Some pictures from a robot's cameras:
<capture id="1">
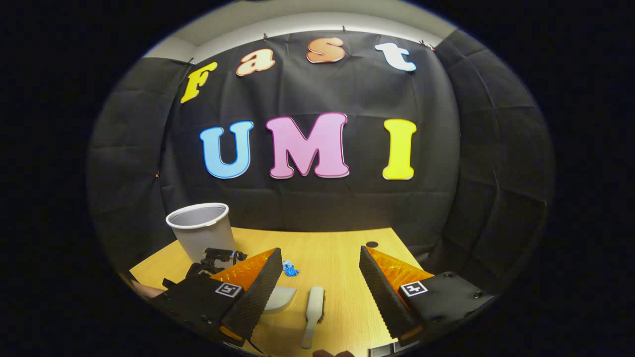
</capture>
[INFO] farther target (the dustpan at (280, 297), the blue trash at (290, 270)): the blue trash
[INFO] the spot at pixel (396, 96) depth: 61.4cm
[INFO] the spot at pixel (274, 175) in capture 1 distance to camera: 76.3cm
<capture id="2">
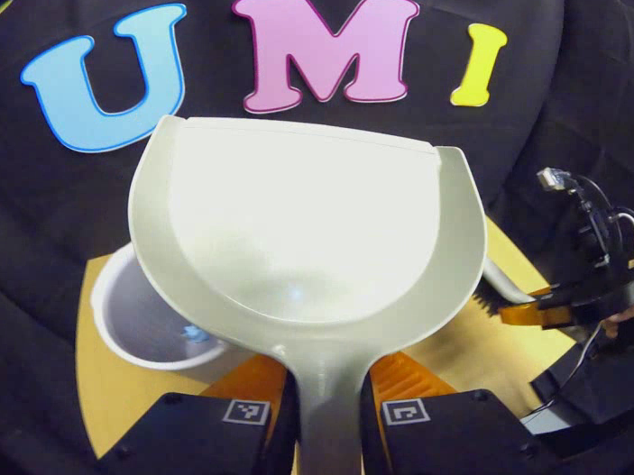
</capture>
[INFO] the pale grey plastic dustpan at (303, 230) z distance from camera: 15.5cm
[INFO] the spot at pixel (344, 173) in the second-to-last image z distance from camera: 73.9cm
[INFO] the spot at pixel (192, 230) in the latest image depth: 14.3cm
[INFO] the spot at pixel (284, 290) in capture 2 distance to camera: 14.7cm
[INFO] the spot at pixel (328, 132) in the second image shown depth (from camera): 15.9cm
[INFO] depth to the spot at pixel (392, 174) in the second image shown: 16.7cm
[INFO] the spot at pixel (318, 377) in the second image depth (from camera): 10.3cm
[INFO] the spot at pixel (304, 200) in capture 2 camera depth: 15.8cm
